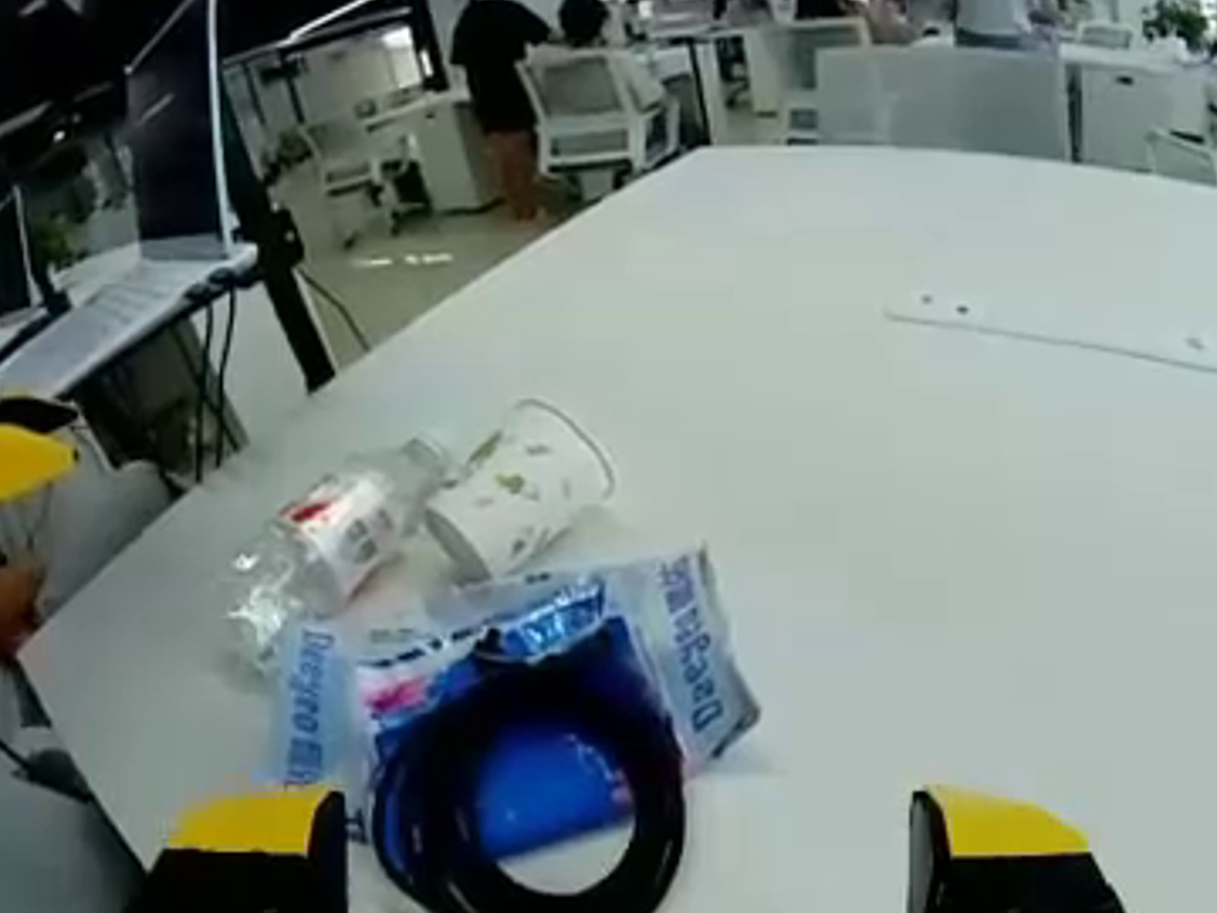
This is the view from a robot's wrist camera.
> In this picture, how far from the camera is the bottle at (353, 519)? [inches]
14.0 in
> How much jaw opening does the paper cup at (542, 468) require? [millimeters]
56 mm
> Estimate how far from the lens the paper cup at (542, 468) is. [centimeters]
34.5 cm
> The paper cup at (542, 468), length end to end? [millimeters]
90 mm
